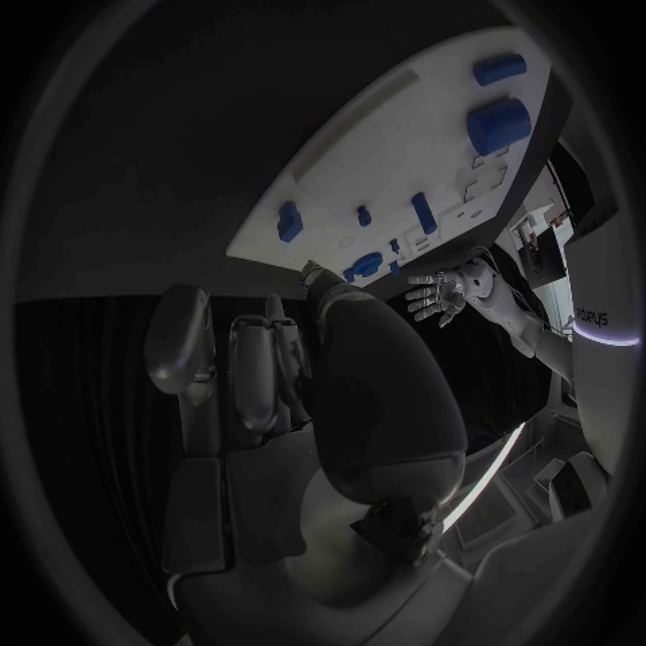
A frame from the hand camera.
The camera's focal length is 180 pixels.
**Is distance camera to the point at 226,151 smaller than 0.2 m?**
yes

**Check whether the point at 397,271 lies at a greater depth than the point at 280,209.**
yes

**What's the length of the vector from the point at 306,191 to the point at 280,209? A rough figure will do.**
about 0.04 m

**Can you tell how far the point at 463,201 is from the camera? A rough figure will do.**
about 0.18 m

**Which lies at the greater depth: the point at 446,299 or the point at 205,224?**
the point at 446,299

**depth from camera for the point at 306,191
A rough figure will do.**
about 0.13 m

